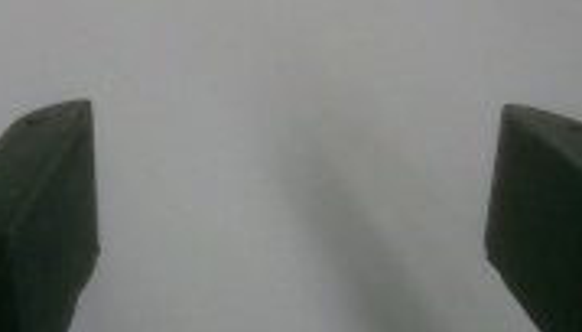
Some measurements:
Camera-to-spot at (557, 151) range?
=> 9.0 cm
Camera-to-spot at (460, 105) range?
=> 16.4 cm
Camera-to-spot at (372, 60) range?
=> 16.9 cm
Camera-to-spot at (154, 180) range?
=> 16.6 cm
Camera-to-spot at (411, 34) range?
=> 16.9 cm
Camera-to-spot at (372, 122) range?
=> 16.5 cm
Is the gap between the camera and the spot at (76, 53) smaller than 8 cm?
=> no
Kindly provide the distance between the spot at (460, 105) and the spot at (372, 60).
=> 2.3 cm
